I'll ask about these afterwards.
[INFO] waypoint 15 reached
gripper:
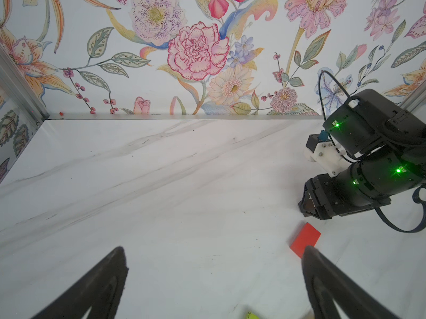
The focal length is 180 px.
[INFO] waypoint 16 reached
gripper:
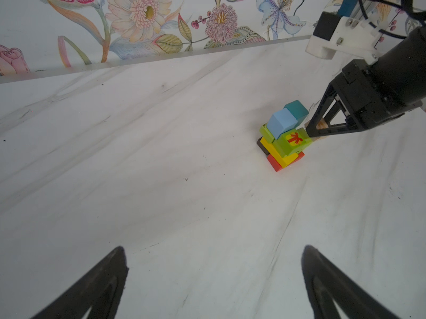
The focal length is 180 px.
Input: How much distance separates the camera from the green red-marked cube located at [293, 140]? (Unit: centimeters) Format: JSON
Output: {"estimate_cm": 27.1}
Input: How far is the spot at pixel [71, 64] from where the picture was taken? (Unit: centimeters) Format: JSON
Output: {"estimate_cm": 39.2}
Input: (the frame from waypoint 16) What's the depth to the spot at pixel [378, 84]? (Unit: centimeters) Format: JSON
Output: {"estimate_cm": 18.2}
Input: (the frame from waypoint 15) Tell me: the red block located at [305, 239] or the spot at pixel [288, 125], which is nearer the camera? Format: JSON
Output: {"estimate": "red block located at [305, 239]"}
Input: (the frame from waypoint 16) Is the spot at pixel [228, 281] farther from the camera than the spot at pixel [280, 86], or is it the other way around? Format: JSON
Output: {"estimate": "spot at pixel [280, 86]"}
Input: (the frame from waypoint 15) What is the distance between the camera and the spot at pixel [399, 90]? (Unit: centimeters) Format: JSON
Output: {"estimate_cm": 60.6}
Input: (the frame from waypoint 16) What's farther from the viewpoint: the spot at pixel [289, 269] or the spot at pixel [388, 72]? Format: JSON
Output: {"estimate": "spot at pixel [289, 269]"}
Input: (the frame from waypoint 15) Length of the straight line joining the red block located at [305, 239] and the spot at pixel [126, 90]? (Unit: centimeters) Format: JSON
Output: {"estimate_cm": 55.1}
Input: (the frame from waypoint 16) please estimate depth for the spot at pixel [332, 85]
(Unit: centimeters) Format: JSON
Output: {"estimate_cm": 20.7}
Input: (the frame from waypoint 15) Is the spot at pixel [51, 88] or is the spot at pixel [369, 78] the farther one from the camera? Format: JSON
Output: {"estimate": "spot at pixel [369, 78]"}
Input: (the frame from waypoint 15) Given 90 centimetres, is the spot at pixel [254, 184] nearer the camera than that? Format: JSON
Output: {"estimate": true}
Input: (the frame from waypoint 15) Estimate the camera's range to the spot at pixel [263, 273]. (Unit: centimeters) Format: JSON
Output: {"estimate_cm": 31.2}
